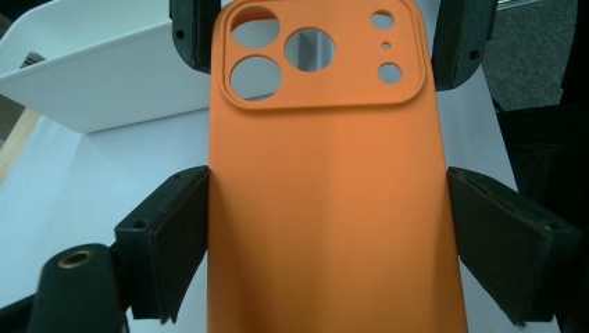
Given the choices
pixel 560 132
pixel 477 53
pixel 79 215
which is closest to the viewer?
pixel 477 53

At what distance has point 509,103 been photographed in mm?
875

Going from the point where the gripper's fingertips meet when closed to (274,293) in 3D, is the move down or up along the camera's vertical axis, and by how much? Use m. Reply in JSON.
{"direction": "down", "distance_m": 0.026}

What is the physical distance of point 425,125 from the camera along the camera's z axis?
3.33 inches

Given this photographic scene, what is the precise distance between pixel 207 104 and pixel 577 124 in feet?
1.301

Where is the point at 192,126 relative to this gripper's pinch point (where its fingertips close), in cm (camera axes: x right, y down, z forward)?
(-10.5, -4.3, 16.8)

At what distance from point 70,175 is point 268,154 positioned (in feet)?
1.051

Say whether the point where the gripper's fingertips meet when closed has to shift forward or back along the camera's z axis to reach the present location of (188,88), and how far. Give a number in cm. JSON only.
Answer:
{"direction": "forward", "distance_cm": 14.1}

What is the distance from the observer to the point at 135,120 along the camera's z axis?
29.8 centimetres

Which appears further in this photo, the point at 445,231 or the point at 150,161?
the point at 150,161

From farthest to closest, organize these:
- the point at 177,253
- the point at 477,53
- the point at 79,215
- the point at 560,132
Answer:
the point at 560,132 → the point at 79,215 → the point at 477,53 → the point at 177,253

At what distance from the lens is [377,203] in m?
0.080

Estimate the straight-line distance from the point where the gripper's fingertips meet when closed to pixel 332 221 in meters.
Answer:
0.034

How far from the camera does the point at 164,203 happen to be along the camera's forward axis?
0.220ft

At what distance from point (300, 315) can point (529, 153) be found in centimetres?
33.3

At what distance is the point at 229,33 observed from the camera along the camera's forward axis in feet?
0.304

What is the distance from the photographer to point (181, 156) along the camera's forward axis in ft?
0.881

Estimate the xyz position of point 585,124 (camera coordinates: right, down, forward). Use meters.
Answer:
(0.316, -0.045, 0.324)

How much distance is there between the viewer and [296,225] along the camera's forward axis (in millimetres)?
80

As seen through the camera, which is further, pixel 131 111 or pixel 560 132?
pixel 560 132

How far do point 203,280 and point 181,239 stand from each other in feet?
0.510

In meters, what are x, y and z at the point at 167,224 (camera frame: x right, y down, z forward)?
(-0.026, 0.012, 0.061)

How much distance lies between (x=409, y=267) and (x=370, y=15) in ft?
0.242

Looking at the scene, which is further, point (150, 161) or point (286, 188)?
point (150, 161)

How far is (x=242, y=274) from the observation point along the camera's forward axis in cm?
7.8

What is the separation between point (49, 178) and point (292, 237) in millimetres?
358

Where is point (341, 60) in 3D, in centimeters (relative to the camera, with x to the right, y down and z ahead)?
(1.4, -3.1, 8.9)
